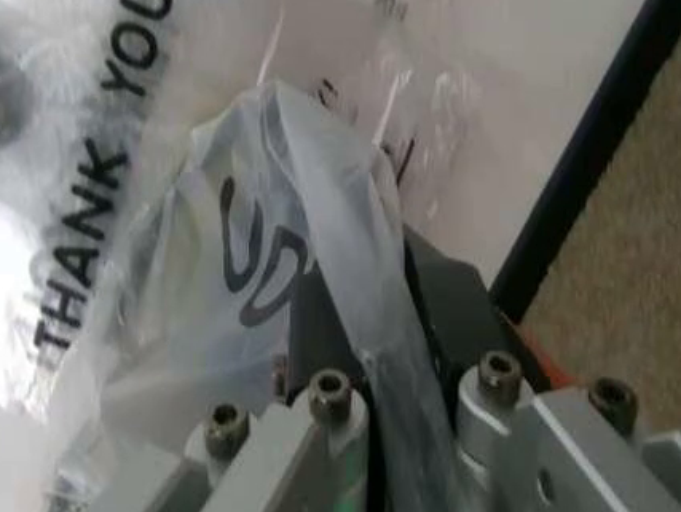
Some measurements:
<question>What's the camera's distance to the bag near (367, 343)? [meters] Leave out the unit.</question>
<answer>0.106</answer>
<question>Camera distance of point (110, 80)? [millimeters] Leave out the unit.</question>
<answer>349</answer>
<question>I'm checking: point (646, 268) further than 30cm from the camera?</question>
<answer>Yes</answer>
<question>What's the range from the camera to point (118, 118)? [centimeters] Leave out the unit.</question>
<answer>36.5</answer>
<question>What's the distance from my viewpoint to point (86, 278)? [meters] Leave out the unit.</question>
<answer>0.370</answer>
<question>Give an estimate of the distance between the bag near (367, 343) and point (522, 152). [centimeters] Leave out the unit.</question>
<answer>43.2</answer>
